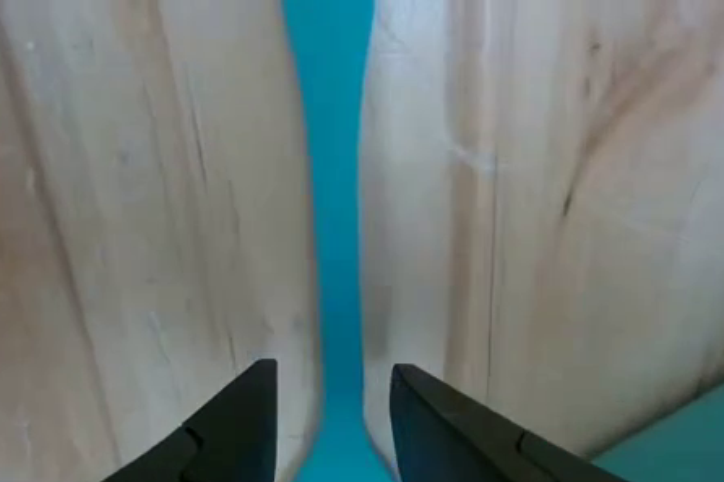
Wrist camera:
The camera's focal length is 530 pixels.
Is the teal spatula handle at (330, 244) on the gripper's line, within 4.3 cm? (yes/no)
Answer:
yes
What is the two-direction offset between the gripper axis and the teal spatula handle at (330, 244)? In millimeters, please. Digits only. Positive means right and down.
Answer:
(-2, -27)
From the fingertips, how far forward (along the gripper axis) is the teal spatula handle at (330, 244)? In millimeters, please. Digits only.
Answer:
8
